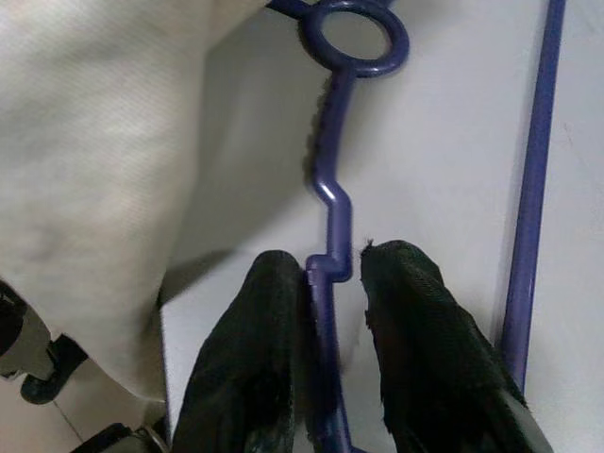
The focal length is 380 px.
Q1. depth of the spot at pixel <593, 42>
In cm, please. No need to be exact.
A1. It's roughly 18cm from the lens.

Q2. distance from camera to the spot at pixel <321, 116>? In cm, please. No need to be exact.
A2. Maybe 13cm.

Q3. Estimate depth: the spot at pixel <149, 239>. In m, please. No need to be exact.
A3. Looks like 0.08m.

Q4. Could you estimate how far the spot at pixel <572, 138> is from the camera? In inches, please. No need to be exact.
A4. I'd estimate 6in.

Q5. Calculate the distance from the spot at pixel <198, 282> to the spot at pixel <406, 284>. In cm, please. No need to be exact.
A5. About 6cm.

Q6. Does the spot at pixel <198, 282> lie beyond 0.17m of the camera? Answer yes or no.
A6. No.

